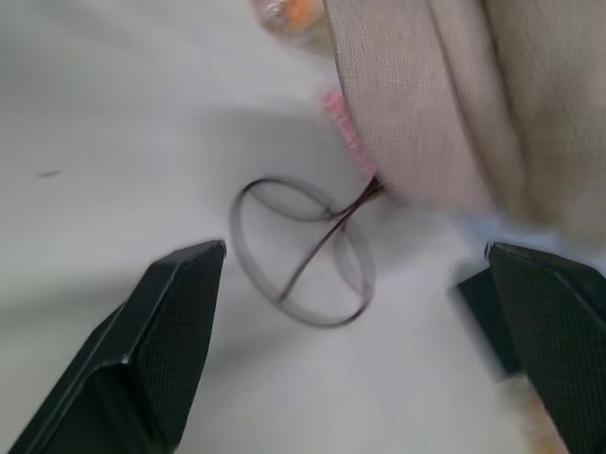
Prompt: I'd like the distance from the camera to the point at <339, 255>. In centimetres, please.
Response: Estimated at 38.9 cm.

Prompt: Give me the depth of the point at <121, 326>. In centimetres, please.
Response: I'd estimate 6.1 cm.

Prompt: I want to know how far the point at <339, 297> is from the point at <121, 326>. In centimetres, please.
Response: My estimate is 30.5 cm.

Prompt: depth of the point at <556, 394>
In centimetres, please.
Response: 7.2 cm from the camera.

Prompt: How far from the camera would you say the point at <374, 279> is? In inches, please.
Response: I'd say 16.1 in.

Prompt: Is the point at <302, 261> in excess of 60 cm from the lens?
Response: no

